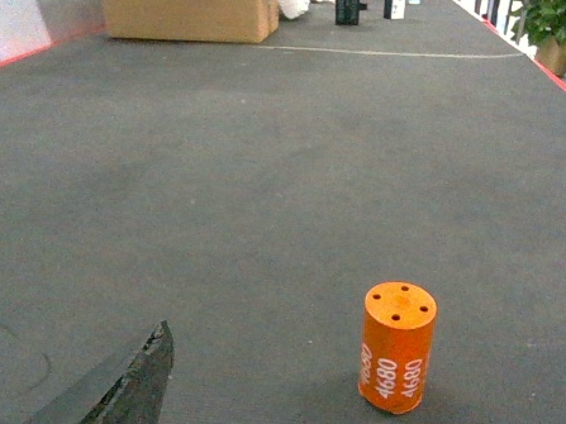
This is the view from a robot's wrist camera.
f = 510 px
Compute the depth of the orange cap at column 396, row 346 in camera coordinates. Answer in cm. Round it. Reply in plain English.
I'd say 30 centimetres.
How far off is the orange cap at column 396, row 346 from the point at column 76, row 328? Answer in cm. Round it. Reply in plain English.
I'd say 27 centimetres.
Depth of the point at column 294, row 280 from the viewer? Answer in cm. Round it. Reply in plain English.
Estimated at 47 centimetres.
